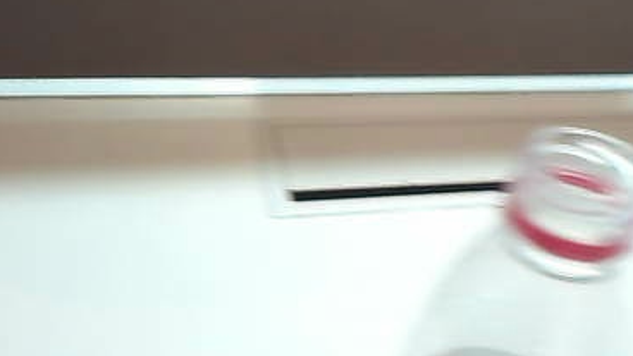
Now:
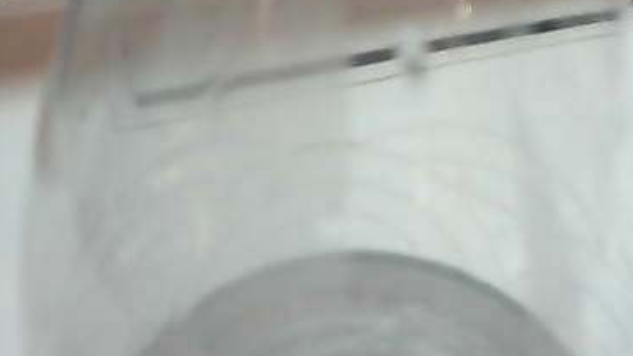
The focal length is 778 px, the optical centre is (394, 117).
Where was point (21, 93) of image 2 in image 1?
[214, 174]
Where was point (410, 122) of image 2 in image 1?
[488, 246]
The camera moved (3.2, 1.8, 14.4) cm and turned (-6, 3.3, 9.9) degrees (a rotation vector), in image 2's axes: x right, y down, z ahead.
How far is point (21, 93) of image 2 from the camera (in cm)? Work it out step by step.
Same point in image 1: (214, 174)
Lens distortion: small
Without the rotation = (214, 174) rotated by (6, -3.3, -9.9) degrees = (173, 127)
Parallax in x = 173 - 21 = 152 px
Pixels from centre = 173 - 394 = -221 px
Depth = (focal length * move right - pixels from centre * move ahead) / parallax = (778 * 3.2 - (-221) * 14.4) / 152 = (2489.6 - (-3182.4)) / 152 = 5672 / 152 = 37.3 cm
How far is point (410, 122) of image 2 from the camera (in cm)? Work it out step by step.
Same point in image 1: (488, 246)
Lens distortion: small
Without the rotation = (488, 246) rotated by (6, -3.3, -9.9) degrees = (456, 149)
Parallax in x = 456 - 410 = 46 px
Pixels from centre = 456 - 394 = 62 px
Depth = (focal length * move right - pixels from centre * move ahead) / parallax = (778 * 3.2 - 62 * 14.4) / 46 = (2489.6 - 892.8) / 46 = 1596.8 / 46 = 34.7 cm
